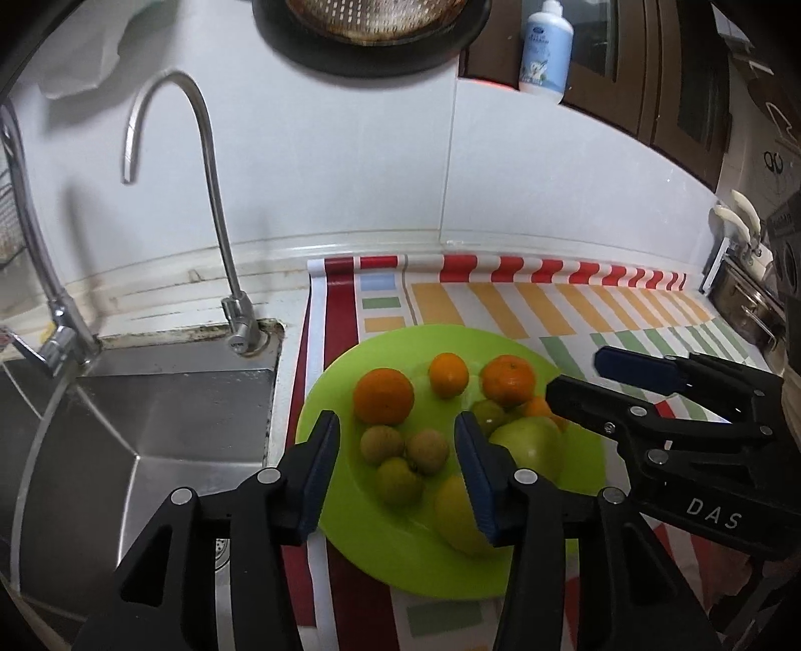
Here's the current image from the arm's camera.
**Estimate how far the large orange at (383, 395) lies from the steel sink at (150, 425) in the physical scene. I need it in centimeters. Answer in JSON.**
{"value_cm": 23.3}

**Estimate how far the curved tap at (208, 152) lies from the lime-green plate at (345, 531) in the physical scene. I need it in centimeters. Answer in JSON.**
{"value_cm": 26.8}

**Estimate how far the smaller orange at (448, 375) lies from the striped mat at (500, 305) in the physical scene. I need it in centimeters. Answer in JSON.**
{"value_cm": 16.1}

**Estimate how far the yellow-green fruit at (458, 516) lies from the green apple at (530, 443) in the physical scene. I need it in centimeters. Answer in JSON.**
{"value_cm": 5.9}

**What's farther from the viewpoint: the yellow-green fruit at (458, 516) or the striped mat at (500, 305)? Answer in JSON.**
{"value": "striped mat"}

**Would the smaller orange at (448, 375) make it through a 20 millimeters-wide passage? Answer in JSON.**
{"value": false}

